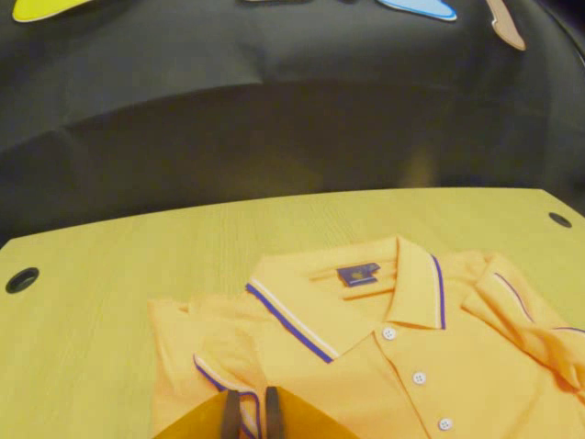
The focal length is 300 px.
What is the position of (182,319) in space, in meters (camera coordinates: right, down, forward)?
(-0.075, 0.077, 0.181)

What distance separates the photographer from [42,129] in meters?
0.335

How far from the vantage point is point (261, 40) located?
0.340 metres

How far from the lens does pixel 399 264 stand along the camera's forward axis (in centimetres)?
24.8

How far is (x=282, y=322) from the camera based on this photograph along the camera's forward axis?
0.635 ft

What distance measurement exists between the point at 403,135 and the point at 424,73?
0.448ft

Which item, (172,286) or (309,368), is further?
(172,286)

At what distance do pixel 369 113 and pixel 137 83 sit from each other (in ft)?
1.120

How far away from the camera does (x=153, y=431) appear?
0.378ft

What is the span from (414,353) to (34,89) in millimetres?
643

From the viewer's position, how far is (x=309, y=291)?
21.7 cm

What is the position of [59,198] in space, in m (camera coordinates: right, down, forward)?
(-0.395, -0.059, 0.390)

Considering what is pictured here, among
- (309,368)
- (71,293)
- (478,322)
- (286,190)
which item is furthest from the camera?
(286,190)

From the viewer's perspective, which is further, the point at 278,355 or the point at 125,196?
the point at 125,196

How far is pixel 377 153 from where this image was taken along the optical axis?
1.442 feet

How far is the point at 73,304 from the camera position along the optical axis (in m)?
0.216

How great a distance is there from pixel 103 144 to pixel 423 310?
0.472 m

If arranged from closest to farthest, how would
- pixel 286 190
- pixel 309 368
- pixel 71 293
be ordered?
pixel 309 368 < pixel 71 293 < pixel 286 190

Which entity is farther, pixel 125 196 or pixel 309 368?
pixel 125 196

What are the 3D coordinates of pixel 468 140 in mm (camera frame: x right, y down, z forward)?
(330, -177, 459)

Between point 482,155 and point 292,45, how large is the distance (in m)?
0.405

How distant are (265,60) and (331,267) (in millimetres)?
325

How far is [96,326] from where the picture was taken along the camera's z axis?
0.194 metres
